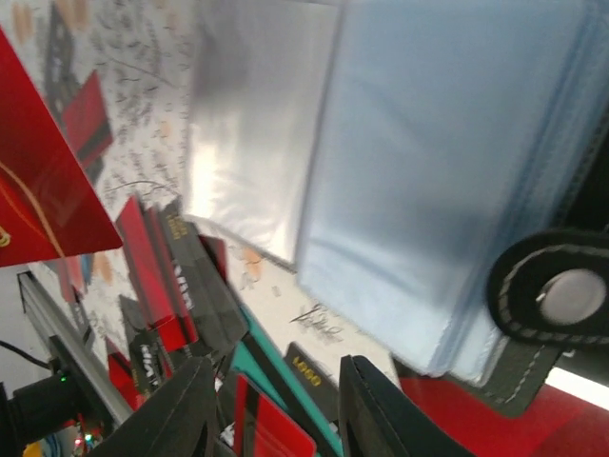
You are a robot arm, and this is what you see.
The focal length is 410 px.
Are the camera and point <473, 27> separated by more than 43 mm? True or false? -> true
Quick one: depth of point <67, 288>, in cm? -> 44.1 cm
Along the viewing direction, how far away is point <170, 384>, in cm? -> 7.5 cm
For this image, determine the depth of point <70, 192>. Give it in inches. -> 3.9 in
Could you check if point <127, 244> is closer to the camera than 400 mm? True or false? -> true
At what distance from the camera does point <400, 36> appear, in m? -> 0.102 m
